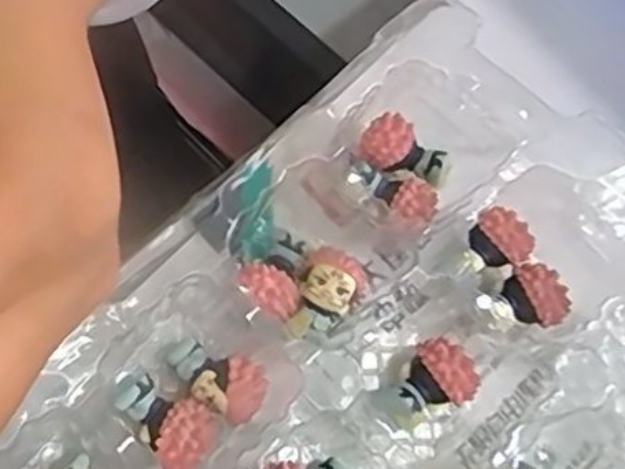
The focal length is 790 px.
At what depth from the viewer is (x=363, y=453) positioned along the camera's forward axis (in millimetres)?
252

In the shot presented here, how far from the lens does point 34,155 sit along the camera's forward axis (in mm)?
98

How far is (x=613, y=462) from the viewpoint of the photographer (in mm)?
276

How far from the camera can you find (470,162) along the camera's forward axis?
0.305 metres

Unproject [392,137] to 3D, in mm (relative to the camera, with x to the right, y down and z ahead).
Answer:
(25, -33, 271)

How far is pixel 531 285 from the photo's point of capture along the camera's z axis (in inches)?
10.57

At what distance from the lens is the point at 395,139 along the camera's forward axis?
10.66 inches

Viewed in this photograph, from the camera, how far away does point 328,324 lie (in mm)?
251

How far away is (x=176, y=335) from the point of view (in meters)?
0.248

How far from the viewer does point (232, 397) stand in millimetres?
228

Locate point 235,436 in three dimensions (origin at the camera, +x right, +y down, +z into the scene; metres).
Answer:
(-0.024, 0.059, 0.239)
